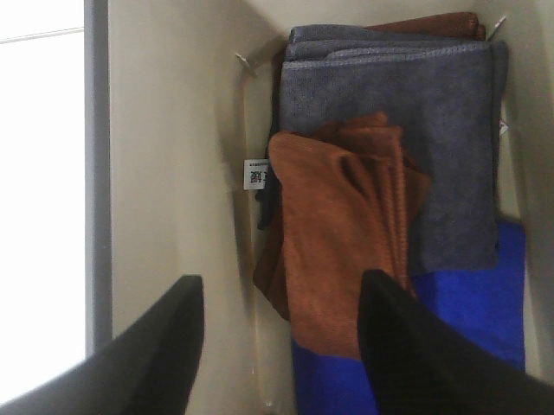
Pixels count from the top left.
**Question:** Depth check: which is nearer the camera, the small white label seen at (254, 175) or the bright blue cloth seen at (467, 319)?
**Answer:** the bright blue cloth

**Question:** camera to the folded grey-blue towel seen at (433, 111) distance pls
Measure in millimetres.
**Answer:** 315 millimetres

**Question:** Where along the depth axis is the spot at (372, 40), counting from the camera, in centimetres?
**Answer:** 32.9 centimetres

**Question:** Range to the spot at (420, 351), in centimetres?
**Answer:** 7.9 centimetres

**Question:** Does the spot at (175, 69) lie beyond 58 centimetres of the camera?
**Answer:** no

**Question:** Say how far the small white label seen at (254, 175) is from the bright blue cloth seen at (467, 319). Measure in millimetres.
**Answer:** 194 millimetres

